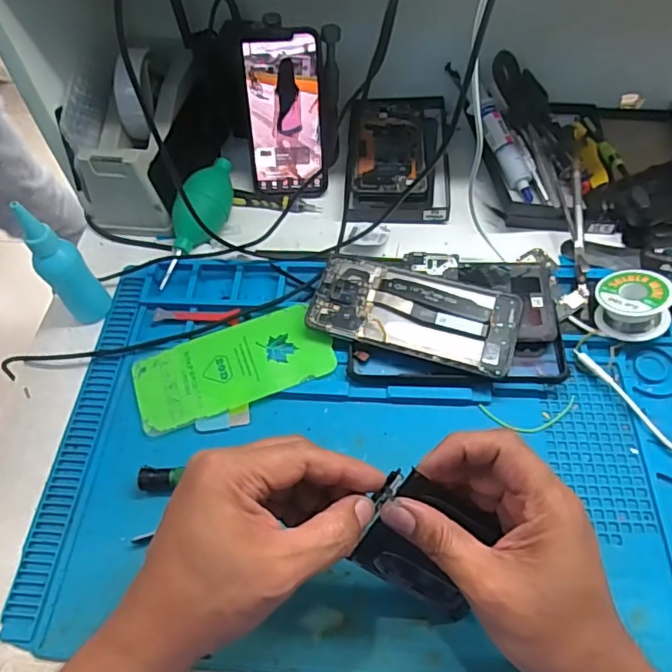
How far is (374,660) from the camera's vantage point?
336mm

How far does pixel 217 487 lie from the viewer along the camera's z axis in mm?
270

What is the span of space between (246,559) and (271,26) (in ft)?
1.523

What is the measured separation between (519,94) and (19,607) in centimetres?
60.7

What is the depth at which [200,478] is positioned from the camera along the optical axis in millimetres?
273

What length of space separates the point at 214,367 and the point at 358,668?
0.774 ft

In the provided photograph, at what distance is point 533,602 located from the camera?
0.874ft

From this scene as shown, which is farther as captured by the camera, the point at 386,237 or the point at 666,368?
the point at 386,237

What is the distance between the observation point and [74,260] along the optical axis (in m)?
0.439

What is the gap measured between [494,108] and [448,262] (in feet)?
0.600

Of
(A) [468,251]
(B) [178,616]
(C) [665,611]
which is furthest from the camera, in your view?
(A) [468,251]

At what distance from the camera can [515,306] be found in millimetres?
437

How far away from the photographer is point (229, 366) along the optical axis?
44.5 centimetres

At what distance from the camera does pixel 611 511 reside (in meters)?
0.382

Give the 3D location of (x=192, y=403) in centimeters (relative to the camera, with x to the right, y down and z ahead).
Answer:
(-11.2, 5.2, 43.0)

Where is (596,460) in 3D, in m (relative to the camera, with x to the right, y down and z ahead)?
(0.189, 0.091, 0.402)

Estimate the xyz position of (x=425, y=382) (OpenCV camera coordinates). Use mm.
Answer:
(70, 36, 431)

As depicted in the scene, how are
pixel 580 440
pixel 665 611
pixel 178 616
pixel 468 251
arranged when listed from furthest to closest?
pixel 468 251
pixel 580 440
pixel 665 611
pixel 178 616

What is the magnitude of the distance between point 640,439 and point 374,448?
0.643 ft

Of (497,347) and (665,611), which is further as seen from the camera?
(497,347)

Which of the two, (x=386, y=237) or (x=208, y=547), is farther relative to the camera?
(x=386, y=237)

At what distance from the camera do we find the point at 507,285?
461 mm

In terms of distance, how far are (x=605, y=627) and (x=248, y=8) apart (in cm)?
58.7
